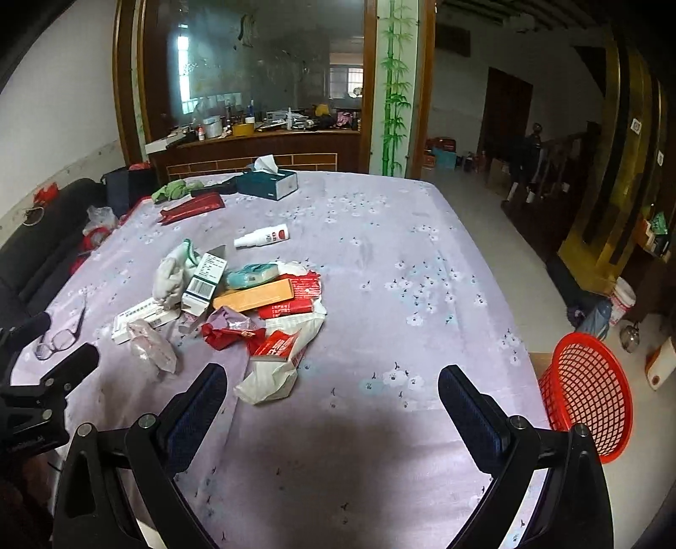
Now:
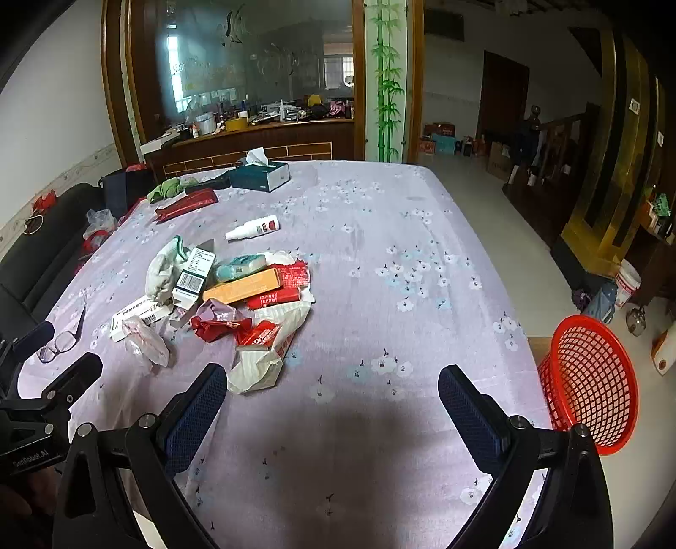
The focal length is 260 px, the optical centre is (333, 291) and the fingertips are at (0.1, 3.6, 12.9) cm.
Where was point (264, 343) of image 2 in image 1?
[279, 354]
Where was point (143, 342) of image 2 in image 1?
[151, 347]
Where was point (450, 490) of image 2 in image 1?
[459, 497]
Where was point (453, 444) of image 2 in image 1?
[463, 454]
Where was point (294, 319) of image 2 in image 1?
[309, 331]
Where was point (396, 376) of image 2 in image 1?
[407, 388]
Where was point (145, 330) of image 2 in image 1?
[154, 335]
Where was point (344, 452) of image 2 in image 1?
[358, 462]
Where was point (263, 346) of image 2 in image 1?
[279, 357]
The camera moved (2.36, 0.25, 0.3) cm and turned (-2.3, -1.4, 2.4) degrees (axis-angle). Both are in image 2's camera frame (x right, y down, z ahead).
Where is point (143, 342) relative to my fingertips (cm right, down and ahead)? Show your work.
Same point in image 1: (151, 347)
Lens distortion: too large to triangulate
Depth by eye ≈ 23.8 cm
Right of the camera ≈ -21.9 cm
Down from the camera ≈ 5.9 cm
From the fingertips = (right, down, depth) − fingertips = (-21.9, 5.9, 23.8) − (0.1, 3.6, 12.9) = (-22.0, 2.3, 10.9) cm
Between the fingers? no
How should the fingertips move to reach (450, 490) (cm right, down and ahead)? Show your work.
Same point in image 1: (459, 497)
Lens distortion: too large to triangulate
Depth by eye ≈ 15.8 cm
Right of the camera ≈ 10.1 cm
Down from the camera ≈ 17.2 cm
From the fingertips = (right, down, depth) − fingertips = (10.1, 17.2, 15.8) − (0.1, 3.6, 12.9) = (10.0, 13.6, 2.9) cm
Between the fingers? no
